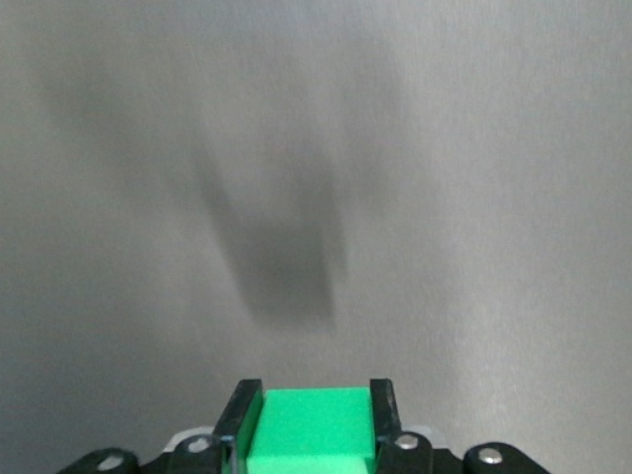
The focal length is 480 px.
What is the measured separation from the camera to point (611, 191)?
18.3cm

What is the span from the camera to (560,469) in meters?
0.22

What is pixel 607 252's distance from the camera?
0.621 ft

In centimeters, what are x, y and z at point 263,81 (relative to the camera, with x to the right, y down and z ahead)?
(-2.0, -6.0, 18.9)

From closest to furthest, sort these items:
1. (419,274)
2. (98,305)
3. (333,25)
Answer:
(333,25) → (419,274) → (98,305)

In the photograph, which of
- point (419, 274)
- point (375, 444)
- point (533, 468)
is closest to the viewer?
point (533, 468)

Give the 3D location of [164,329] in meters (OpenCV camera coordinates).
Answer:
(-0.070, 0.043, 0.226)

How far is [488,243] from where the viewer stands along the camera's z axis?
0.20 metres

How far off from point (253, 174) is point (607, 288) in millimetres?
155

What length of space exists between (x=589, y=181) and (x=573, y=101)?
32 mm

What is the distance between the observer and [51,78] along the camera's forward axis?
200mm

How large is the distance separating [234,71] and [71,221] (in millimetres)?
98

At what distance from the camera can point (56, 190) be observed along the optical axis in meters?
0.21

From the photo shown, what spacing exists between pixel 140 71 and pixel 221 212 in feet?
0.21

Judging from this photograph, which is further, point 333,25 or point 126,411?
point 126,411

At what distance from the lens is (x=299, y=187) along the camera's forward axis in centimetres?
19.9

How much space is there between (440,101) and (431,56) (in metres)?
0.02

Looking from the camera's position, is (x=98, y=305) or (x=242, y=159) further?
(x=98, y=305)

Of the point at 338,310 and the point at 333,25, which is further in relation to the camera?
the point at 338,310

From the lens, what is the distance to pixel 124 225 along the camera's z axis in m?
0.21

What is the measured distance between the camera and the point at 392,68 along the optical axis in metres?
0.18

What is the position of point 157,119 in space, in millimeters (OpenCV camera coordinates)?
(-64, -47, 199)

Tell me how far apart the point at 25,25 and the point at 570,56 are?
0.21 metres
